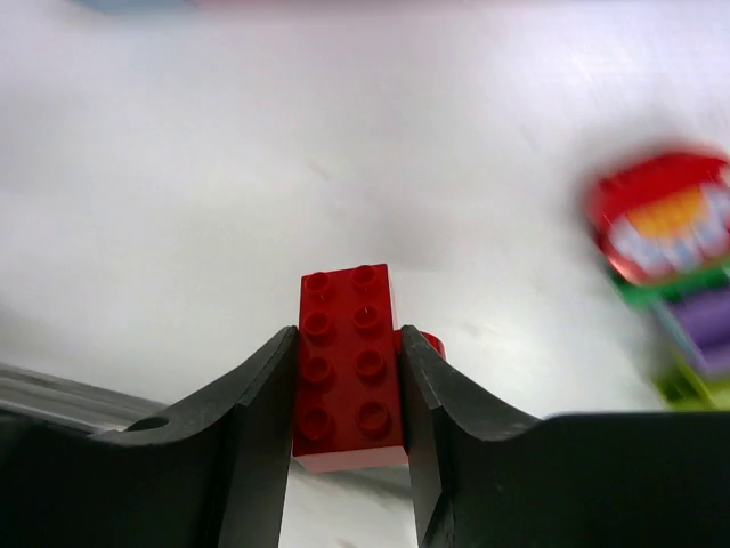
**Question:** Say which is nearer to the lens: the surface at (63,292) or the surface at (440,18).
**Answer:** surface at (440,18)

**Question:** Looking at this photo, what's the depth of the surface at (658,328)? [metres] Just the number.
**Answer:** 0.269

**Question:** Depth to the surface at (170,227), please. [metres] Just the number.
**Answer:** 0.338

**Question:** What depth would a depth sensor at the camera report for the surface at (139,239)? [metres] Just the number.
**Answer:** 0.348

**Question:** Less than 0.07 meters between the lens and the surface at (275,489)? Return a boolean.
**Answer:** False

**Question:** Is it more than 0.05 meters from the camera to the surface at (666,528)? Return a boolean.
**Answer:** False

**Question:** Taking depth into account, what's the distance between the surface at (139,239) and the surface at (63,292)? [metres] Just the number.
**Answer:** 0.100

